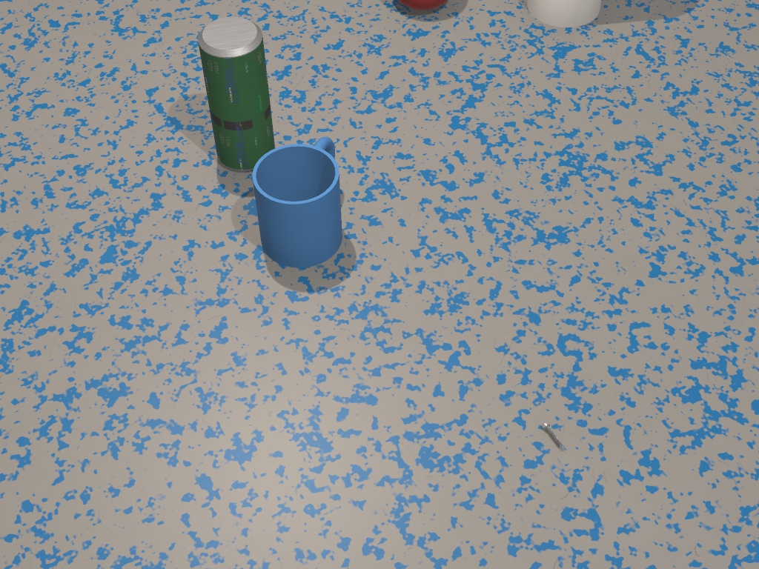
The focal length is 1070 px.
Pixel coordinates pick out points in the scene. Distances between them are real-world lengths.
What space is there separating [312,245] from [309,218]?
32 mm

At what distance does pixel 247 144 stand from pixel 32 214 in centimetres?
19.7

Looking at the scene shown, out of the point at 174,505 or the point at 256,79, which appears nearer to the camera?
the point at 174,505

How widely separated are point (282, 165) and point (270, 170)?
12mm

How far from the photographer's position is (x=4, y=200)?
94.2 centimetres

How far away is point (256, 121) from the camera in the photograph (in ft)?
3.02

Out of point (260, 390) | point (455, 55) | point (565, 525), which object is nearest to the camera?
point (565, 525)

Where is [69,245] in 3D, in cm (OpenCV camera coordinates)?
(-26.3, -3.3, 90.7)

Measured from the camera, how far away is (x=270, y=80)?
104.6 cm

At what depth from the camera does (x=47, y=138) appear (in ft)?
3.26

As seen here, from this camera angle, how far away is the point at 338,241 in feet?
2.94

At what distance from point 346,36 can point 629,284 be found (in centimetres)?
41.0

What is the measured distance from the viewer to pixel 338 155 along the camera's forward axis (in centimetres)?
97.6

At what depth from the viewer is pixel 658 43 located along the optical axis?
1079 mm

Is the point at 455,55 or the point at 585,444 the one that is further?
the point at 455,55

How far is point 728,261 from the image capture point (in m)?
0.89

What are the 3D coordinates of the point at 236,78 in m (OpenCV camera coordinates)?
(-0.118, -0.169, 0.880)
